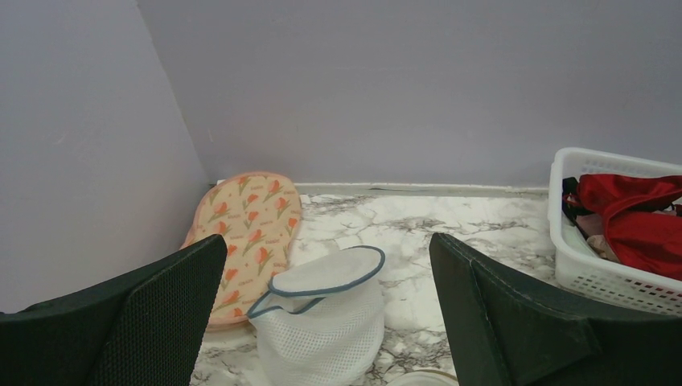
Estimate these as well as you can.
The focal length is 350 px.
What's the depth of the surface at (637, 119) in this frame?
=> About 22.7 in.
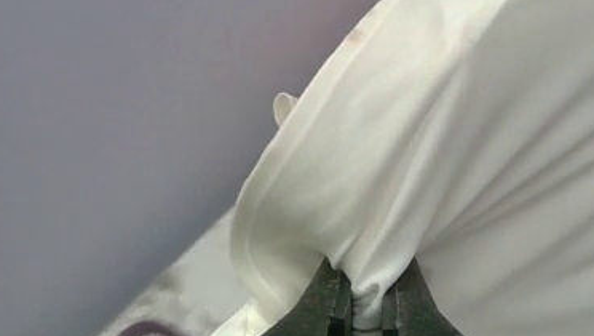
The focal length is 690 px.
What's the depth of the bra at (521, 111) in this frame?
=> About 5.1 in.
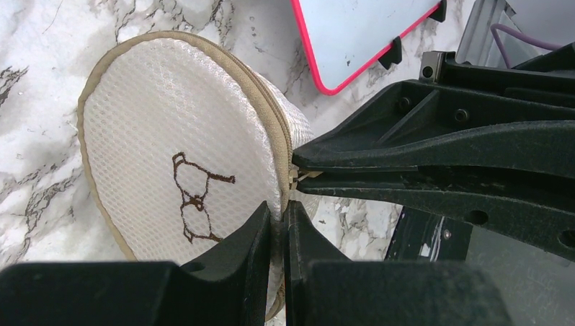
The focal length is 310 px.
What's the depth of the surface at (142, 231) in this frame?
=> About 7.4 in.
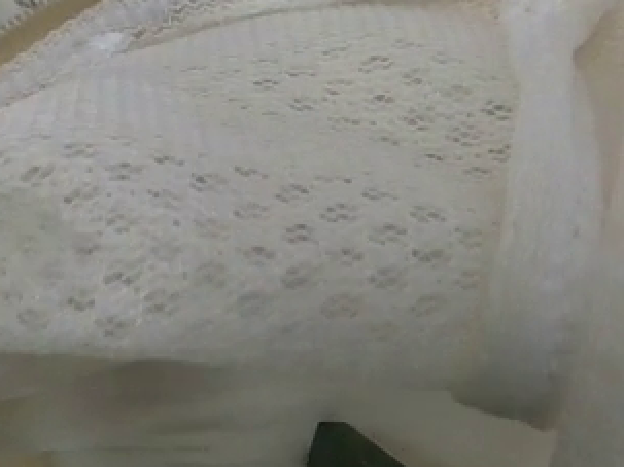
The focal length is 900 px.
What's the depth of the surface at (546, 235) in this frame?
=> About 5.0 in.
